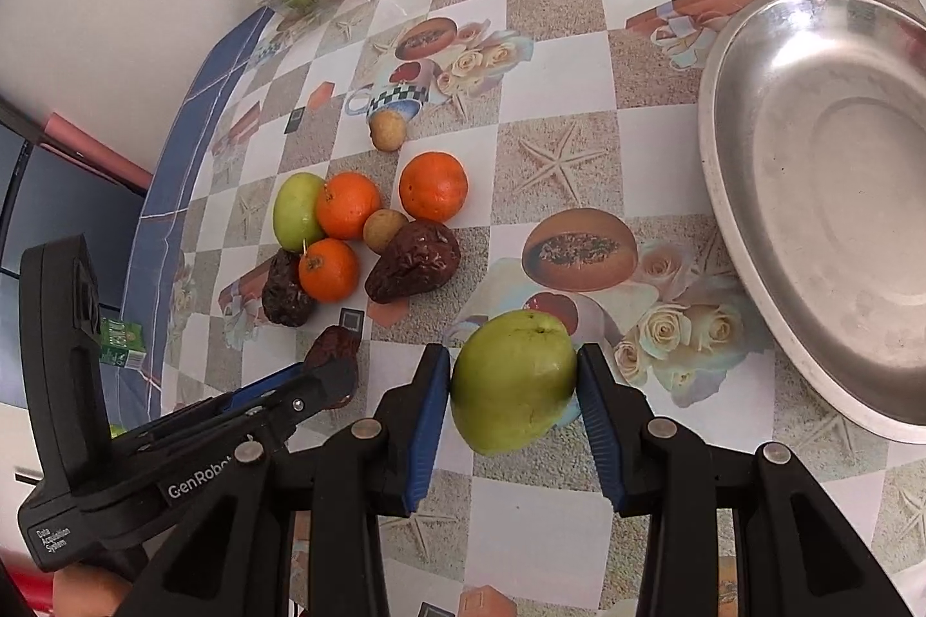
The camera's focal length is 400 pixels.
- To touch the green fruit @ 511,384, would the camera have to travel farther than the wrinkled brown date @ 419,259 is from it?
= no
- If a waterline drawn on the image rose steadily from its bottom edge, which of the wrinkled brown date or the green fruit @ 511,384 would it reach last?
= the wrinkled brown date
